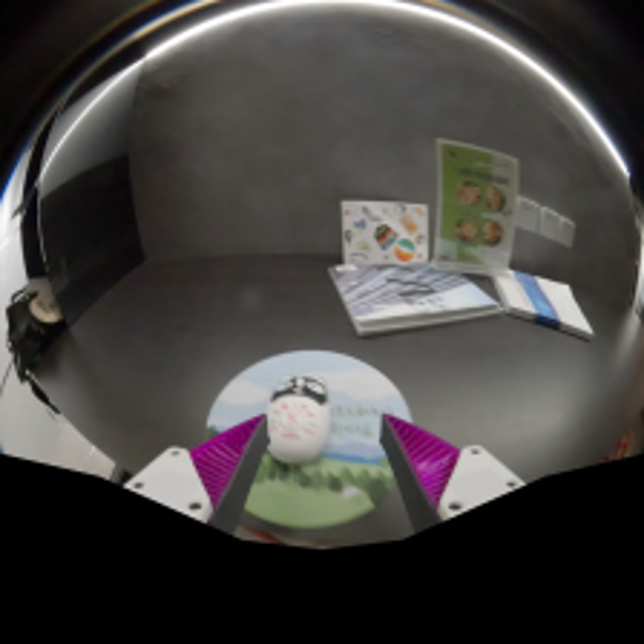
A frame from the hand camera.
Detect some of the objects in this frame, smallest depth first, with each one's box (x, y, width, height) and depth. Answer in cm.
- round landscape mouse pad: [207, 351, 204, 178]; 19.6 cm
- white computer mouse: [267, 377, 64, 86]; 22.2 cm
- green sign: [434, 141, 84, 132]; 41.3 cm
- white book: [331, 264, 172, 72]; 42.4 cm
- white illustrated card: [342, 201, 86, 63]; 54.5 cm

